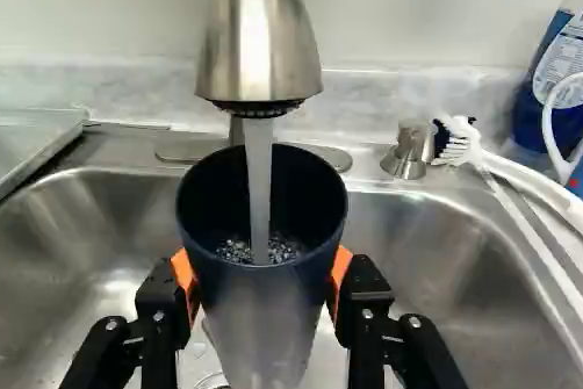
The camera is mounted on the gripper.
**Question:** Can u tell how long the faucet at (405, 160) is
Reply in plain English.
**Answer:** 6.9 cm.

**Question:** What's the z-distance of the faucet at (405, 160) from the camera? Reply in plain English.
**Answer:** 32.8 cm, roughly.

